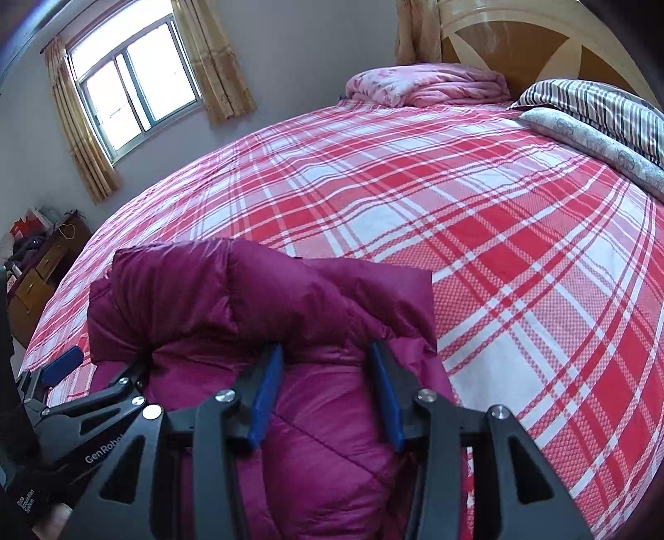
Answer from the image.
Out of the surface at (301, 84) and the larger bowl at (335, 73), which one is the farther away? Larger bowl not visible
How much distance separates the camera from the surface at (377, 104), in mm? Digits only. 690
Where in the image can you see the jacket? (257, 299)
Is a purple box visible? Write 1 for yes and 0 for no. 0
